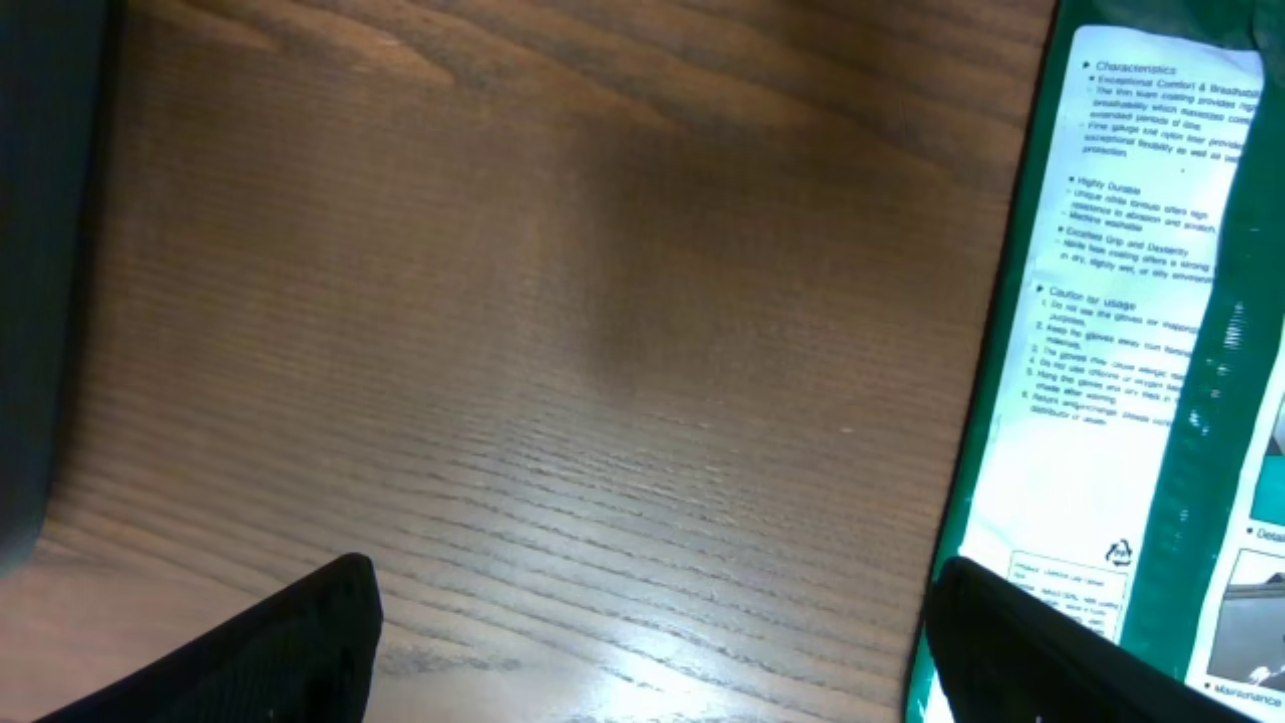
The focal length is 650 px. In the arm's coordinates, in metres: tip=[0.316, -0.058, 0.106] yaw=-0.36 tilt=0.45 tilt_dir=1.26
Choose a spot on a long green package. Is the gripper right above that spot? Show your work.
Long green package: at (1117, 505)
Where the gripper would land: (652, 465)
Offset right in the image ~ 0.138 m
Offset up in the image ~ -0.008 m
Image right, in the arm's axes = (cos(yaw), sin(yaw)) = (cos(-0.36), sin(-0.36)) = (0.936, -0.352)
Image up, in the arm's axes = (-sin(yaw), cos(yaw)) = (0.352, 0.936)
Move = offset right * image right + offset up * image up = 0.138 * (0.936, -0.352) + (-0.008) * (0.352, 0.936) = (0.126, -0.056) m
Goal = tip + move = (0.316, -0.058) + (0.126, -0.056) = (0.442, -0.114) m
Length of the move = sqrt(0.126**2 + (-0.056)**2) = 0.138 m
Lined up (within 0.02 m)? 0.138 >= 0.02, so no
